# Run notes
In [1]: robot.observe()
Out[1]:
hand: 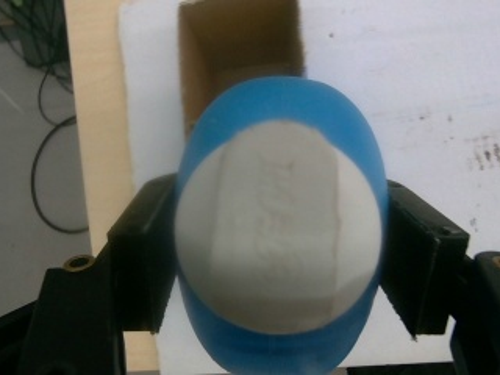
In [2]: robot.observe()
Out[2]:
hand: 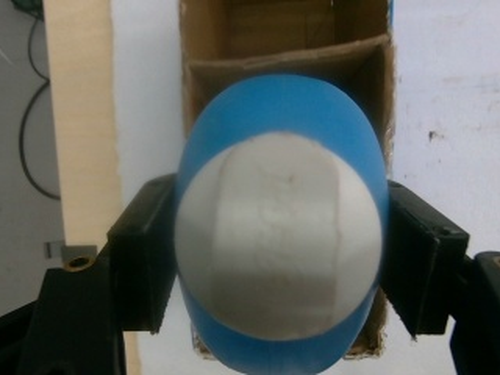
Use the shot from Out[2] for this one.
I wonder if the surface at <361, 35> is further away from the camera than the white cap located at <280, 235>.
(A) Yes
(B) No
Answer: (A) Yes
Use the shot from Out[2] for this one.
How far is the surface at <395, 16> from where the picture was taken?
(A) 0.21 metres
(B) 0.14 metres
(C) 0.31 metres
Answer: (C) 0.31 metres
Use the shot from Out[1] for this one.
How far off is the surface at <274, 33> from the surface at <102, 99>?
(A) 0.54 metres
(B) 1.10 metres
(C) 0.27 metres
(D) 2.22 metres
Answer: (C) 0.27 metres
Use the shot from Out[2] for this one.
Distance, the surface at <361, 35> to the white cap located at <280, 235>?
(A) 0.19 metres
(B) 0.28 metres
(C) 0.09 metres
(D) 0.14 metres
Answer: (A) 0.19 metres
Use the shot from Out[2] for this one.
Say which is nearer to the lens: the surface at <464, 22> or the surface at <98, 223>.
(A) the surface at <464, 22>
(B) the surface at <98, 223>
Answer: (A) the surface at <464, 22>
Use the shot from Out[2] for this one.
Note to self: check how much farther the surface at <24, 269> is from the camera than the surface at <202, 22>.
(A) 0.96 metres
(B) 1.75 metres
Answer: (A) 0.96 metres
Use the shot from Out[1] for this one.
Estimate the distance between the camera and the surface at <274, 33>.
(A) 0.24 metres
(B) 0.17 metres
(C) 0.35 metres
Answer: (C) 0.35 metres
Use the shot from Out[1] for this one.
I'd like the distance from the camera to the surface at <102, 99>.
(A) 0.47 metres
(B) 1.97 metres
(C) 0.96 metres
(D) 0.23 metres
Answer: (A) 0.47 metres
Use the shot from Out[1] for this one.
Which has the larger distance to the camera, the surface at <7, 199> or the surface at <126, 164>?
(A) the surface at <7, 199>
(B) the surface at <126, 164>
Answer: (A) the surface at <7, 199>
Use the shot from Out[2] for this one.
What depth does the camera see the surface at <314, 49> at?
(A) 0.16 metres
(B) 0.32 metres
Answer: (B) 0.32 metres
